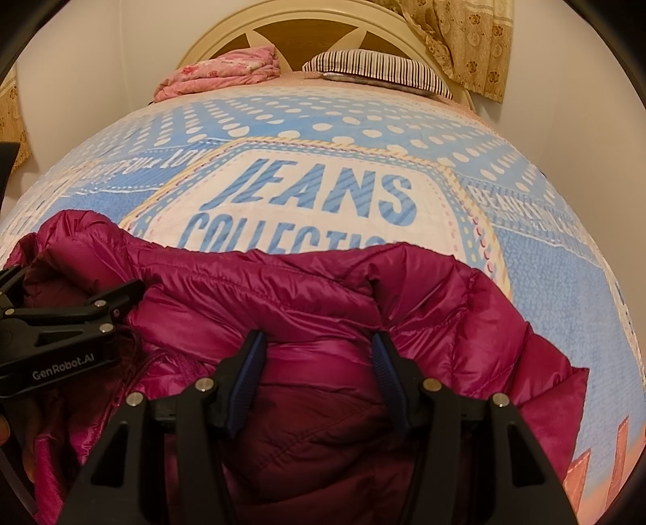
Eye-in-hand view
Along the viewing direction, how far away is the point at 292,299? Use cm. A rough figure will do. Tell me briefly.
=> Roughly 11 cm.
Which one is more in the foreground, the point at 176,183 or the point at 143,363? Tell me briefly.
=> I'd say the point at 143,363.
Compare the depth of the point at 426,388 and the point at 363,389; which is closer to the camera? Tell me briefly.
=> The point at 426,388 is nearer.
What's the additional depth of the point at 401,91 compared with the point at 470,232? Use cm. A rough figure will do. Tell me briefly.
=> Looks like 57 cm.
